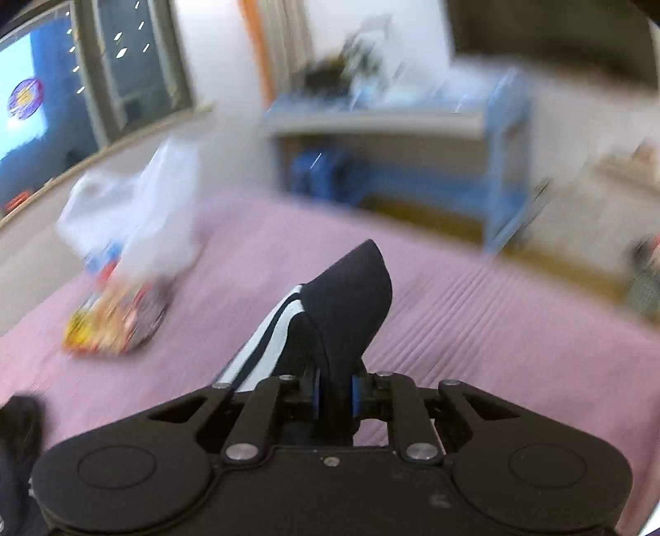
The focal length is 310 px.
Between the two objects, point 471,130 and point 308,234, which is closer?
point 308,234

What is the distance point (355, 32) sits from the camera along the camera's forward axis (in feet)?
4.090

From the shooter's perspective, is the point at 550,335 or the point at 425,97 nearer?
the point at 550,335

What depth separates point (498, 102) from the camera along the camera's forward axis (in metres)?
0.747

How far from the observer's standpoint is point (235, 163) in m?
1.763

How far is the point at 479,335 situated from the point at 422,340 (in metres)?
0.070

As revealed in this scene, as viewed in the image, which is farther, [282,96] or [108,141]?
[282,96]

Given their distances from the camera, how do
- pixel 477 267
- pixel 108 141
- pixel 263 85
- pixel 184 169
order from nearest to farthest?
pixel 477 267 < pixel 184 169 < pixel 108 141 < pixel 263 85

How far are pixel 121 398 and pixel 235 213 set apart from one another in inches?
25.21

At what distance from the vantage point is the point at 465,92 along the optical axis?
42.95 inches

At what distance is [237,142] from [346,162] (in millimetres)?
704

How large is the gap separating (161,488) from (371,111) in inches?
47.94

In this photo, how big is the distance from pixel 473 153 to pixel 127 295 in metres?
1.482

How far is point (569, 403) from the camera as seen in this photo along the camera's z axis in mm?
238

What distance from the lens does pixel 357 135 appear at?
1672 millimetres

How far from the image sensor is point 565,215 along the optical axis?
3.721 feet

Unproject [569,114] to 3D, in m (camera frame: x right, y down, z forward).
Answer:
(0.978, -0.722, 0.839)

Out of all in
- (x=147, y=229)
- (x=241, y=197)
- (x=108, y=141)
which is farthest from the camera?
(x=108, y=141)

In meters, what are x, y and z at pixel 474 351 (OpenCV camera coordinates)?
(0.160, 0.073, 0.319)

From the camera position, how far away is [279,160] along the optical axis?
190.5 cm

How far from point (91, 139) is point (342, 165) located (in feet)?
5.121

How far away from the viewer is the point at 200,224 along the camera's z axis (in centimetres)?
87.0

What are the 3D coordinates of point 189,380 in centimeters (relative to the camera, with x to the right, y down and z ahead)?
(-19.4, 12.5, 36.6)
